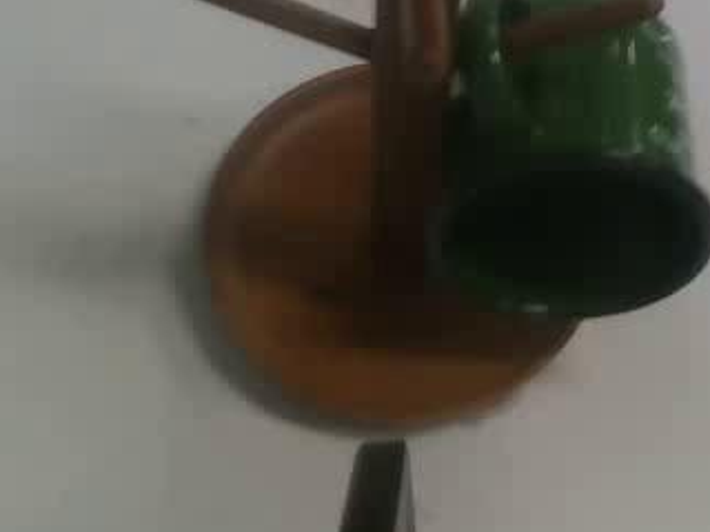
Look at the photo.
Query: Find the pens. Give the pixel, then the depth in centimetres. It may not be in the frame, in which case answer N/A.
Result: N/A
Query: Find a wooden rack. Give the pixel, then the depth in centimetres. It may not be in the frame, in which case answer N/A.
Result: (413, 1), 31 centimeters
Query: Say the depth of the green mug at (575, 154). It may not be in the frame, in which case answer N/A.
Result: From the look of it, the green mug at (575, 154) is 38 centimeters from the camera.
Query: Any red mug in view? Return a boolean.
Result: false
